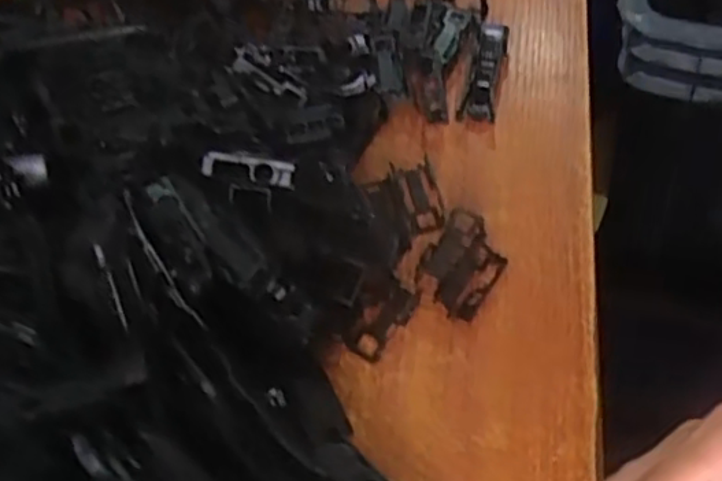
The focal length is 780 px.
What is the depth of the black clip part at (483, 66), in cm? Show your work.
Opposite edges: (496, 23), (475, 122)
True size: about 5.4 cm
Size in the image = sqrt((496 - 475)^2 + (122 - 23)^2) = 101 px
Distance = focal length * true size / size in the image = 780 * 5.4 / 101 = 41.7 cm
